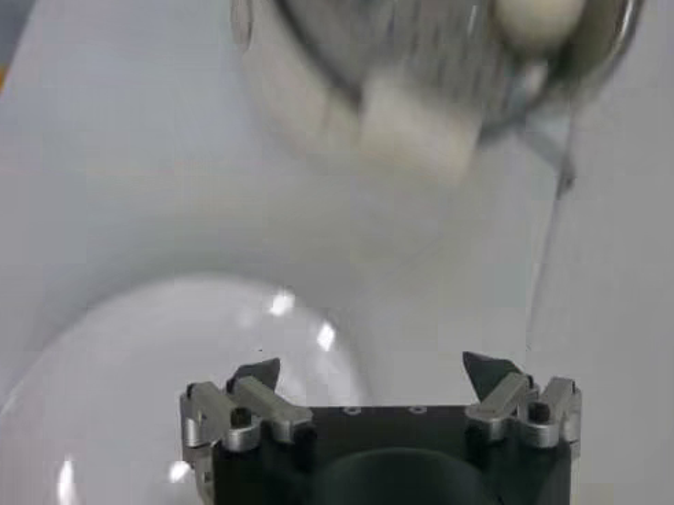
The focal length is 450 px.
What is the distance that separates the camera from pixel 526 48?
1.250 feet

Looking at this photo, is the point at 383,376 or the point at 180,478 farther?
the point at 383,376

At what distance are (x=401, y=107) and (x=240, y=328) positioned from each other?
255mm

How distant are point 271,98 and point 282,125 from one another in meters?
0.029

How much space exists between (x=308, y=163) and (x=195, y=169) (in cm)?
11.1

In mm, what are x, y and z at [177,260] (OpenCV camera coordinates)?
(-145, 7, 416)

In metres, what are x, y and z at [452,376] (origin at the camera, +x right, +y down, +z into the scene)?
(0.136, 0.146, 0.524)

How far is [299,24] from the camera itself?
0.982 ft

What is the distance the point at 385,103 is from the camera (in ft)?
0.934

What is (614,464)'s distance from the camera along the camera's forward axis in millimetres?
432

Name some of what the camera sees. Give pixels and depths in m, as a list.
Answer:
- plate [159,371]: 0.403 m

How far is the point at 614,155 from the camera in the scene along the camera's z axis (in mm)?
559

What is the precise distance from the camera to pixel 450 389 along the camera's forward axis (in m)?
0.523

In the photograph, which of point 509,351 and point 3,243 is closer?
point 3,243

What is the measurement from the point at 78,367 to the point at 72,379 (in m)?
0.011

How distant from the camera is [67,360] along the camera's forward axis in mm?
377

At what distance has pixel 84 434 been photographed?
0.380 m

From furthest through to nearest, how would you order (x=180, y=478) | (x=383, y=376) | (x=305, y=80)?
(x=383, y=376)
(x=180, y=478)
(x=305, y=80)
